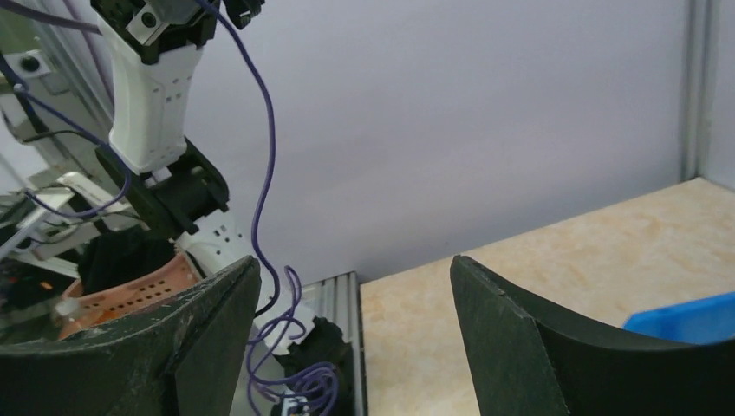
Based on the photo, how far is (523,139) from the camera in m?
0.721

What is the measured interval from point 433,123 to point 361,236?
27.5 cm

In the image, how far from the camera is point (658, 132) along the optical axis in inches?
28.64

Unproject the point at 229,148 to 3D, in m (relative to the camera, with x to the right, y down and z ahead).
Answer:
(-0.261, -0.117, 0.705)

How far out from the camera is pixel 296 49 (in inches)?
24.93

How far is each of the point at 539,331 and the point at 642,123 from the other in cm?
83.5

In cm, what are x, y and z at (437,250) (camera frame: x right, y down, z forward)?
(15.2, 8.8, 82.4)

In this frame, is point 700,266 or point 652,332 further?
point 700,266

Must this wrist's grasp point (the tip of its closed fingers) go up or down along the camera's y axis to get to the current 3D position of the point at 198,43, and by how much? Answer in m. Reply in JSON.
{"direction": "up", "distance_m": 0.160}

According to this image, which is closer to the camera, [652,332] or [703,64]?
[652,332]

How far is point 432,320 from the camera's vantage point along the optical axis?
64.1 cm

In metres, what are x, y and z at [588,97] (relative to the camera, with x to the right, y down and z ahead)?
(0.410, -0.211, 0.691)

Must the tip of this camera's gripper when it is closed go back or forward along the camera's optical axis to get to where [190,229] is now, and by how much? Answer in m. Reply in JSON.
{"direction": "forward", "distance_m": 0.276}

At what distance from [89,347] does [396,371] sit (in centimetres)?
57.2

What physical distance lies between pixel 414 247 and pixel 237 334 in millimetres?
715

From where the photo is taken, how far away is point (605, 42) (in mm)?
651

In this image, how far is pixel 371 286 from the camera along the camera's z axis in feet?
2.557

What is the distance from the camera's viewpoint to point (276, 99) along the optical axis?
0.667m

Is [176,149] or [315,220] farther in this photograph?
[315,220]

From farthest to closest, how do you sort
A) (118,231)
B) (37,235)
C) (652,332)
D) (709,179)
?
1. (118,231)
2. (709,179)
3. (37,235)
4. (652,332)

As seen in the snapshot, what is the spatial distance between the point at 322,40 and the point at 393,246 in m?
0.429

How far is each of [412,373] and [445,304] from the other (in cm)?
14.7

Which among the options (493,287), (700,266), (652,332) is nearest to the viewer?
(493,287)

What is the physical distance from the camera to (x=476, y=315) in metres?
0.116

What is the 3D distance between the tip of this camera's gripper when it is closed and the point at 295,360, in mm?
372

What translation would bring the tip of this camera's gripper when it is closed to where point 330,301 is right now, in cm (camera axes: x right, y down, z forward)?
(-7.2, 16.6, 62.3)

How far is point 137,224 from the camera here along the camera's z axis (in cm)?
92.2
